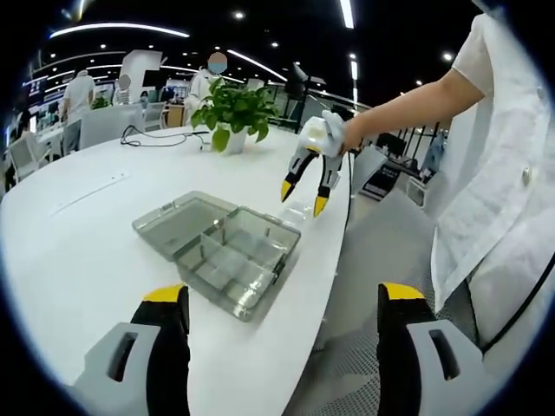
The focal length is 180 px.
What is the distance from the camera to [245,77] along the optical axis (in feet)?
14.840

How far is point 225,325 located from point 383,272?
0.739 ft

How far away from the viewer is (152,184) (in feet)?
1.270

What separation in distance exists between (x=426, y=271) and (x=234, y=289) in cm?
24.6

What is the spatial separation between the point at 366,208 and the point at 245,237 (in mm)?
2622

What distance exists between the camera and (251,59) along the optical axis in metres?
3.831

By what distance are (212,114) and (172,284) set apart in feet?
2.033

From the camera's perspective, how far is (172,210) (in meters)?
0.292

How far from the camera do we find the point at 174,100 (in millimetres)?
3751

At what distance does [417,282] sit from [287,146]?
42.34 inches

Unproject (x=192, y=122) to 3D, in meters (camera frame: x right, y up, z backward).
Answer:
(-0.340, 0.323, -0.585)

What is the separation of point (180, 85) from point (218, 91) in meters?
4.998

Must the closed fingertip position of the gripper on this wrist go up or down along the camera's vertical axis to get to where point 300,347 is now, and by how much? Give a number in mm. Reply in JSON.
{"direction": "down", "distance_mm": 108}

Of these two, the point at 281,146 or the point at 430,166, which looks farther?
the point at 430,166

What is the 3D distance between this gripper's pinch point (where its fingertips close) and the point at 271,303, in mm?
125

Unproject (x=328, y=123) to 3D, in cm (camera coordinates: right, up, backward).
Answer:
(7.6, 13.7, -26.9)

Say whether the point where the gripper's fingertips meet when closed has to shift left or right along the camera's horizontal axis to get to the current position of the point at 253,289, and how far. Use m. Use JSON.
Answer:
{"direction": "left", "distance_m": 0.041}

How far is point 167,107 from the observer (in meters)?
3.273

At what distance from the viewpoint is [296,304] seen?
0.741ft

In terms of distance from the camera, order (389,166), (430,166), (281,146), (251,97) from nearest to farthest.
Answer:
(251,97)
(281,146)
(430,166)
(389,166)

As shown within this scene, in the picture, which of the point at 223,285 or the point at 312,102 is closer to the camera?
the point at 223,285

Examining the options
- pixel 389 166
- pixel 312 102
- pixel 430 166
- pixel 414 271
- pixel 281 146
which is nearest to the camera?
pixel 414 271

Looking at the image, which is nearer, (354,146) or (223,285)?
(223,285)

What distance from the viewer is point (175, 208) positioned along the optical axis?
0.985 ft

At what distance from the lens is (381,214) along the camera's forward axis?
33.8cm

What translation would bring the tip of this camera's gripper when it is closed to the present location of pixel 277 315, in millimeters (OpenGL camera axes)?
(-9, -79, -90)

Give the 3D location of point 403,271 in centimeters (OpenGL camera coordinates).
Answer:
(16.2, -8.5, -19.3)
